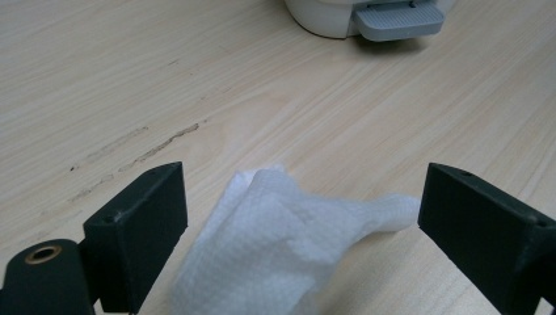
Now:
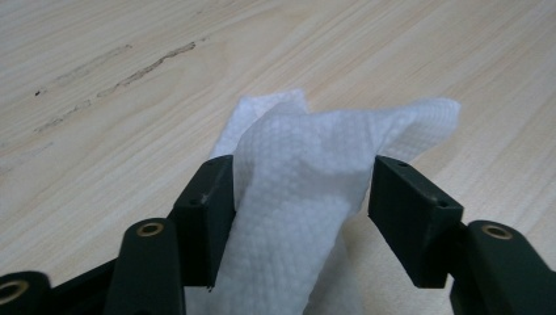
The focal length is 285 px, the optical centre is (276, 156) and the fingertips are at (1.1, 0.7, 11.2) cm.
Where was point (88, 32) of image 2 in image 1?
[114, 116]
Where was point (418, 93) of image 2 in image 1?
[380, 164]
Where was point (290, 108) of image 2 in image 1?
[273, 180]
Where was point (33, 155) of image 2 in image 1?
[66, 221]
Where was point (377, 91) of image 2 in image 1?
[345, 163]
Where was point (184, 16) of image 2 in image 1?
[190, 101]
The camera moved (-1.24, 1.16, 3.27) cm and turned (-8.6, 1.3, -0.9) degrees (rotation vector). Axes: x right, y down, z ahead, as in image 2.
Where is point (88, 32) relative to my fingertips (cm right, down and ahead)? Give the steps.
In image 1: (114, 116)
Lens distortion: small
Corrected for the turn = (114, 116) rotated by (8.6, -1.3, 0.9) degrees = (101, 67)
Shift in y = 67 - 32 = 35 px
Pixels from centre = 67 - 156 = -89 px
Depth = (focal length · move down - pixels from centre · move ahead) / shift = (285 · 1.16 - (-89) · 3.27) / 35 = (330.6 - (-291.03)) / 35 = 621.63 / 35 = 17.8 cm
Right of the camera ≈ -11.9 cm
Down from the camera ≈ -7.9 cm
From the fingertips = (right, down, depth) - fingertips = (-11.9, -7.9, 17.8) - (1.1, 0.7, 11.2) = (-13.0, -8.6, 6.6) cm
Would closing now pinch that exact spot? no
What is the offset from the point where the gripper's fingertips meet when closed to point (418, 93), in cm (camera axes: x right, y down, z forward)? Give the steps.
In image 1: (380, 164)
Lens distortion: small
Corrected for the turn = (380, 164) rotated by (8.6, -1.3, 0.9) degrees = (374, 123)
Shift in x = 374 - 418 = -44 px
Pixels from centre = 374 - 276 = 98 px
Depth = (focal length · move right - pixels from centre · move ahead) / shift = (285 · (-1.24) - 98 · 3.27) / (-44) = (-353.4 - 320.46) / (-44) = -673.86 / (-44) = 15.3 cm
Right of the camera = (x - centre x) · depth / focal length = (418 - 276) · 15.3 / 285 = 7.6 cm
Down from the camera = (y - centre y) · depth / focal length = (93 - 156) · 15.3 / 285 = -3.4 cm
From the fingertips = (right, down, depth) - fingertips = (7.6, -3.4, 15.3) - (1.1, 0.7, 11.2) = (6.5, -4.1, 4.1) cm
Would closing now pinch that exact spot? no
